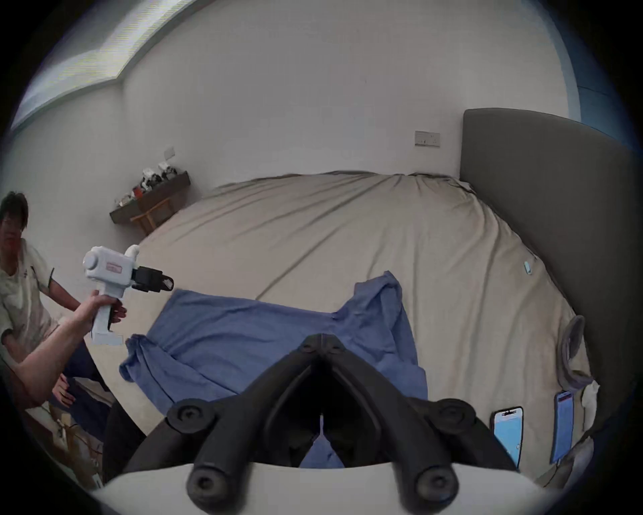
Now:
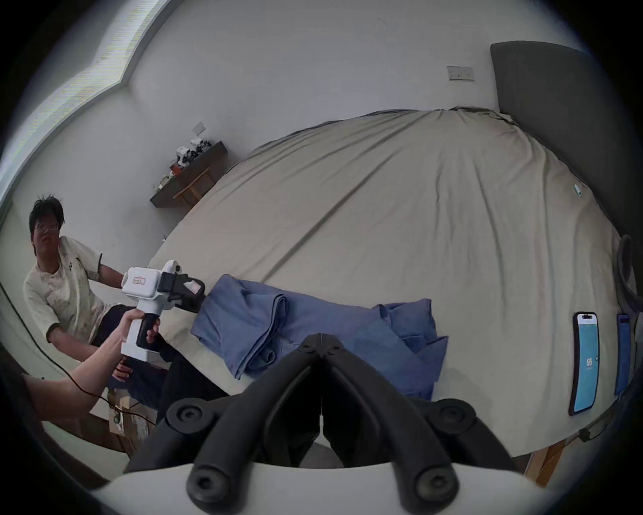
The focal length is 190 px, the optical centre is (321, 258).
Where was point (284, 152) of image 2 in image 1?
[239, 203]
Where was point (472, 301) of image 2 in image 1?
hidden
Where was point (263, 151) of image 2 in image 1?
[222, 193]
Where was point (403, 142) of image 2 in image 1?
[351, 215]
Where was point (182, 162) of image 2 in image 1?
[146, 184]
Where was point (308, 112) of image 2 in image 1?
[273, 161]
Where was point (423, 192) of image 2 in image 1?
[353, 284]
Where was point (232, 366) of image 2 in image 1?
hidden
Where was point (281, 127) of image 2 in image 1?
[244, 171]
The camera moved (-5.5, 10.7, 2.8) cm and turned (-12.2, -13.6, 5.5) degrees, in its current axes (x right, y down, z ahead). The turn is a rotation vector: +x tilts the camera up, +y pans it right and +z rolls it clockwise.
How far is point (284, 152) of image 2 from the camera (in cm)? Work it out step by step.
In image 1: (239, 203)
Lens distortion: too large to triangulate
Depth ≈ 95.1 cm
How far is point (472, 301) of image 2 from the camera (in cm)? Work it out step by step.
In image 1: hidden, so can't triangulate
Depth ≈ 20.5 cm
